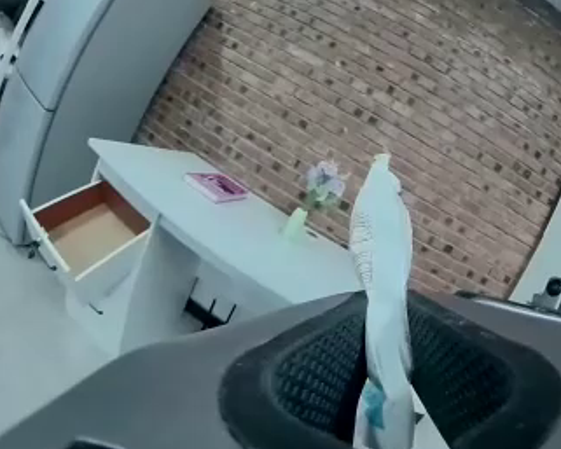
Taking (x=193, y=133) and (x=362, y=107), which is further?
(x=193, y=133)

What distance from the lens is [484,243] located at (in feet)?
3.52

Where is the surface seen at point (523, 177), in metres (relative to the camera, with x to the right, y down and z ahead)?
(1.204, -0.192, 0.945)

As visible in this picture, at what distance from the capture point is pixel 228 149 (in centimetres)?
138.5

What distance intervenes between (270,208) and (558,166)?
5.096 ft

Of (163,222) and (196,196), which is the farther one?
(196,196)

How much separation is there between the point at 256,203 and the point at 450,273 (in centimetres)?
100.7

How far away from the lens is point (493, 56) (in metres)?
0.87

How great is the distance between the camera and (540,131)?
86.3 centimetres

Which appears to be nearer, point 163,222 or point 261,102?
point 163,222

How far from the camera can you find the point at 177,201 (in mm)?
883

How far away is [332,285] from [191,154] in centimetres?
99.5

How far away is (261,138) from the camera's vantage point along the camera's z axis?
1.32 meters

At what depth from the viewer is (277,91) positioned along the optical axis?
125.9cm

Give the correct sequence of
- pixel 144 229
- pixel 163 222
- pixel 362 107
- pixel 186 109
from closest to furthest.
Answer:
pixel 163 222, pixel 144 229, pixel 362 107, pixel 186 109

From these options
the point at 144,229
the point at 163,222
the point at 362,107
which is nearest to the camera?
the point at 163,222

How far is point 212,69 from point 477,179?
1530 millimetres

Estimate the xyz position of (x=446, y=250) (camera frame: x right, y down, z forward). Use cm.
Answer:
(79.2, 16.2, 114.0)

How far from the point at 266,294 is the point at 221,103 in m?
1.07

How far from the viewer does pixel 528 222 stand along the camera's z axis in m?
0.98

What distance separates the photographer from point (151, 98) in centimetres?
140.8

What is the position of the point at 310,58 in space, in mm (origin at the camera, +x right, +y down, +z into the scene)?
(100, -826, 1180)

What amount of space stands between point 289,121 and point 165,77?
82.2 cm
